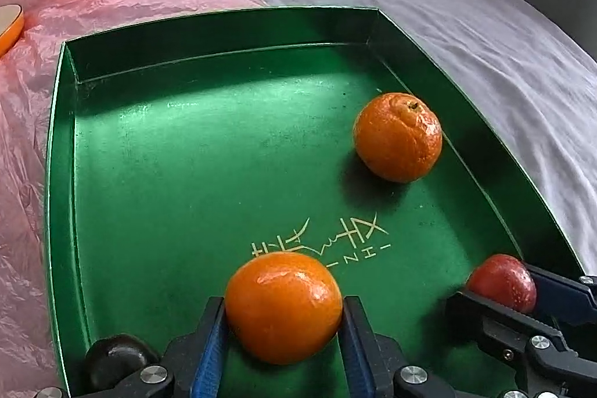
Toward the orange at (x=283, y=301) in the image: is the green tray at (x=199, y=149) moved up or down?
Down
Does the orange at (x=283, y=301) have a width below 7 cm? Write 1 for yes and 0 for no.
1
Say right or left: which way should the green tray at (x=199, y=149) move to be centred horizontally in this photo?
Right
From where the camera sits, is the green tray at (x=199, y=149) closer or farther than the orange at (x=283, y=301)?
Farther
